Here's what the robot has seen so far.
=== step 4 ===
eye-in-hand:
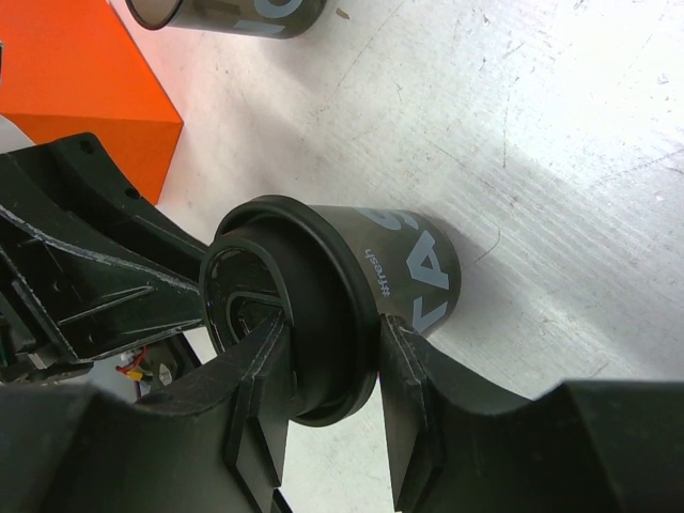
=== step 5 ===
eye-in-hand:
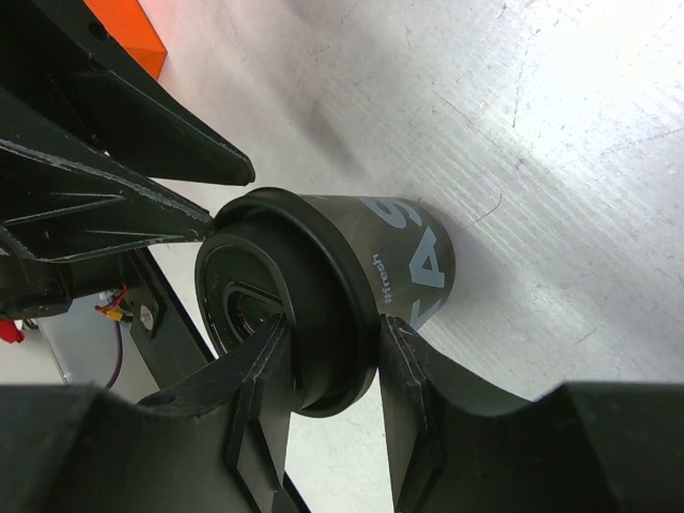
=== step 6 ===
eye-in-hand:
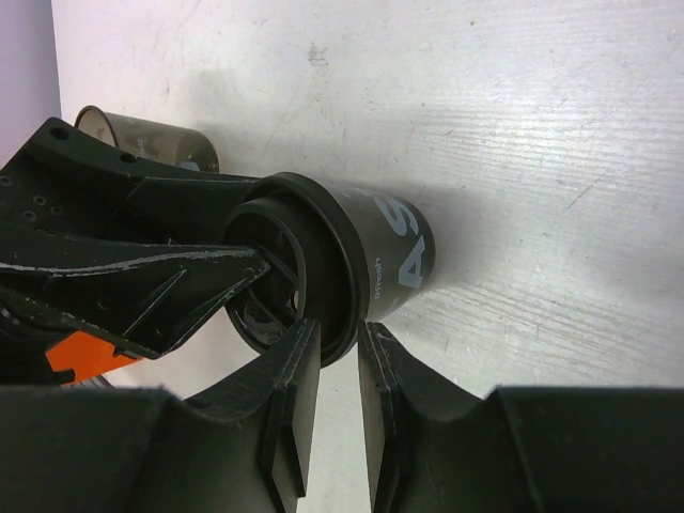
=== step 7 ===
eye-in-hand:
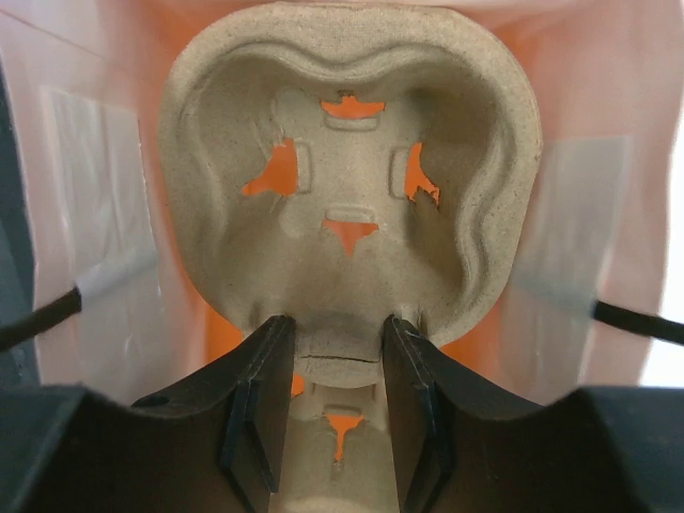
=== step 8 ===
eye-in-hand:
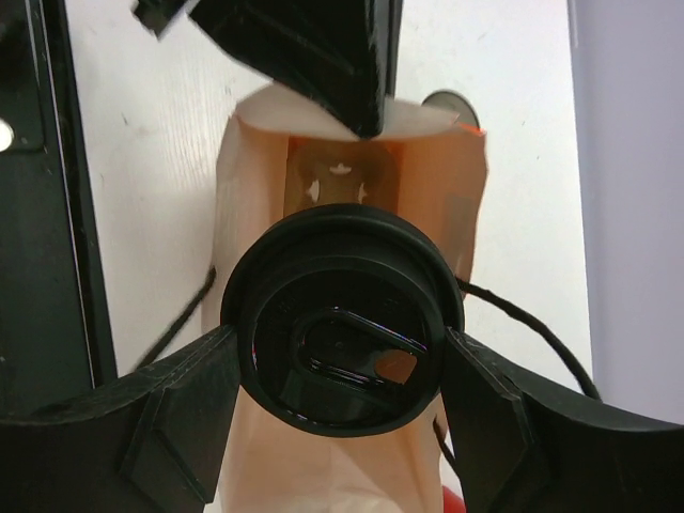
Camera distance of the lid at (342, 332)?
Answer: 14.2 centimetres.
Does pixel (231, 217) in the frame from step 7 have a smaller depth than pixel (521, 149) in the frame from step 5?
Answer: Yes.
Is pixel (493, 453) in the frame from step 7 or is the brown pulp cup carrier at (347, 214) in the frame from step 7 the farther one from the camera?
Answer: The brown pulp cup carrier at (347, 214) in the frame from step 7.
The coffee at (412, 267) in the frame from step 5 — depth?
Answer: 17.3 centimetres.
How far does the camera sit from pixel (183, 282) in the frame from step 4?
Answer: 18.3 centimetres.
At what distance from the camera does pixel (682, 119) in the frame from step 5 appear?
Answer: 14.4 centimetres.
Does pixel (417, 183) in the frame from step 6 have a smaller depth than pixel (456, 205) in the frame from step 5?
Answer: No.
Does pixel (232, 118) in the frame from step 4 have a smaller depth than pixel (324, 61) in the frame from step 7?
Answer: No.
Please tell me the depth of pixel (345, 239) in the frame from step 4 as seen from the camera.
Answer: 15.0 centimetres.
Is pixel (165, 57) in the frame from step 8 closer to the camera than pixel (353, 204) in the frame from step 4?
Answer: No.
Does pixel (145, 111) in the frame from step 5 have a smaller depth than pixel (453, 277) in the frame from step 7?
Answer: No.
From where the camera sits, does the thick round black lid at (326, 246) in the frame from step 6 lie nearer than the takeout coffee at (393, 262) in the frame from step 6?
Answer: Yes.
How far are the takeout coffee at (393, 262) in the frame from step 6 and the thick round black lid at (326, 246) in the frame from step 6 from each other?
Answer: 3.9 centimetres.
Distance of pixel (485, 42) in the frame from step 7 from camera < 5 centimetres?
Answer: No.
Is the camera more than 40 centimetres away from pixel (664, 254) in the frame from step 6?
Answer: No.
